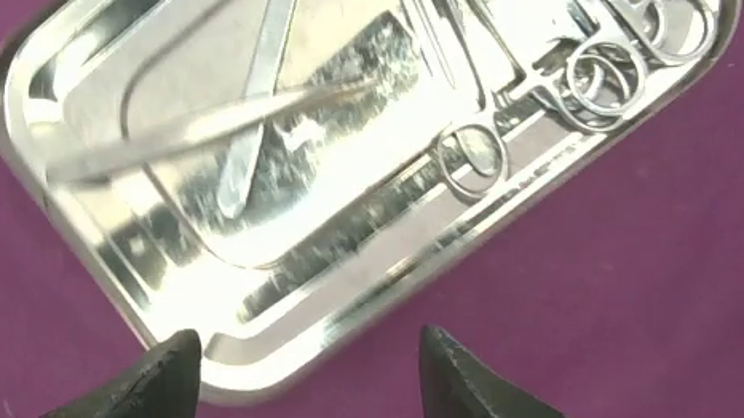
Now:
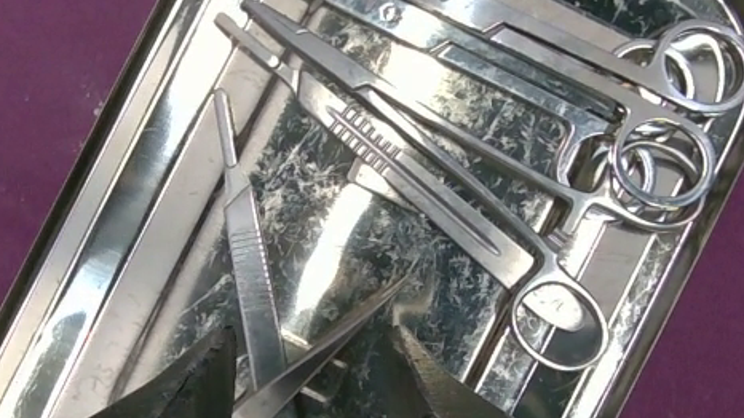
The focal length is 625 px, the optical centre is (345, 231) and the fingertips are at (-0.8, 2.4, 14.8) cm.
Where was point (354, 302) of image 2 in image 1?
[338, 80]
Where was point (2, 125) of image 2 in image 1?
out of view
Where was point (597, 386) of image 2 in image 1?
[478, 221]
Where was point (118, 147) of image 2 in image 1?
out of view
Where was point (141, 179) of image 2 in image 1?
out of view
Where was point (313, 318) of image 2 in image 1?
[304, 77]
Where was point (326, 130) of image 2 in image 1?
out of view
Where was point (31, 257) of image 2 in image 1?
out of view
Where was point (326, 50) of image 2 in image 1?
out of view
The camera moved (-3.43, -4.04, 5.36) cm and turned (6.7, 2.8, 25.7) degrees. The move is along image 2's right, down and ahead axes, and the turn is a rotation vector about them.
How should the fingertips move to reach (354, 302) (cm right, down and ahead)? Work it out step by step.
Match in image 1: (338, 80)
Lens distortion: small
Without the rotation = (338, 80) rotated by (-6.7, -2.8, -25.7) degrees = (261, 177)
Disparity in y = 177 − 302 = -125 px
Pixels from centre = 177 − 231 = -54 px
Depth = (focal length × move down − pixels from centre × move ahead) / disparity = (625 × (-4.04) − (-54) × 5.36) / (-125) = (-2525 − (-289.44)) / (-125) = -2235.56 / (-125) = 17.9 cm
Right of the camera = (x − centre x) × depth / focal length = (354 − 345) × 17.9 / 625 = 0.3 cm
Down from the camera = (y − centre y) × depth / focal length = (302 − 231) × 17.9 / 625 = 2.0 cm
From the fingertips = (right, down, depth) − fingertips = (0.3, 2.0, 17.9) − (-0.8, 2.4, 14.8) = (1.1, -0.4, 3.1) cm
Between the fingers? no
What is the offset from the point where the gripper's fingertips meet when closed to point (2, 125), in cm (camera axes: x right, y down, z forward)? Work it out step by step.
Match in image 1: out of view, so can't triangulate
Estimated depth ≈ 18.6 cm
Right of the camera = (x − centre x) × depth / focal length = (2 − 345) × 18.6 / 625 = -10.2 cm
Down from the camera = (y − centre y) × depth / focal length = (125 − 231) × 18.6 / 625 = -3.2 cm
From the fingertips = (right, down, depth) − fingertips = (-10.2, -3.2, 18.6) − (-0.8, 2.4, 14.8) = (-9.4, -5.6, 3.8) cm
Between the fingers? no
